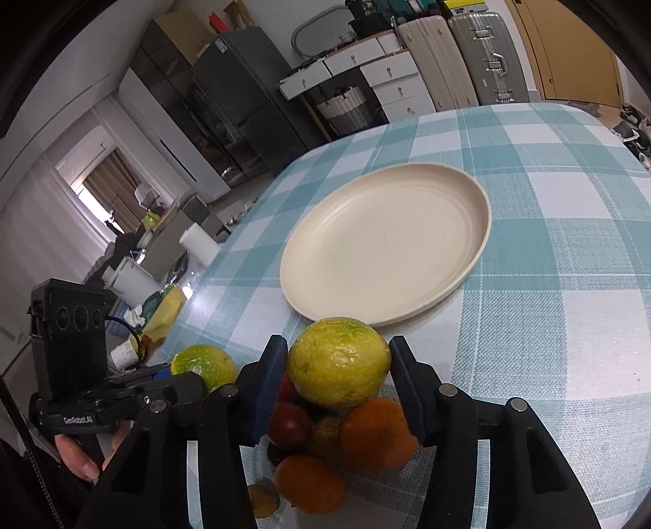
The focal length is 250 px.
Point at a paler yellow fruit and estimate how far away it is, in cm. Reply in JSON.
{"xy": [340, 362], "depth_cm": 10.9}
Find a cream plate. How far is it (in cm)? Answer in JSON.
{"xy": [456, 261], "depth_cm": 18.6}
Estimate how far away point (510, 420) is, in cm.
5.8
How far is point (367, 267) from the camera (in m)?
0.234
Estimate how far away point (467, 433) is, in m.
0.055
